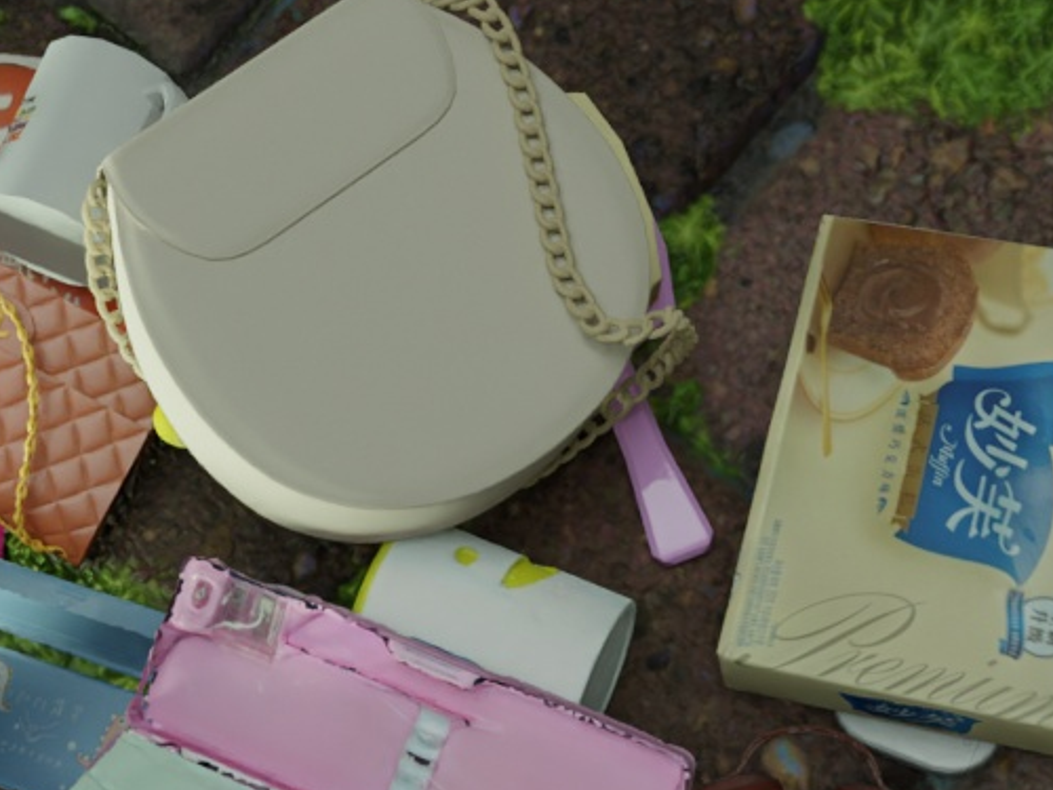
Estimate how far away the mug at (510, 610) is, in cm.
84.6
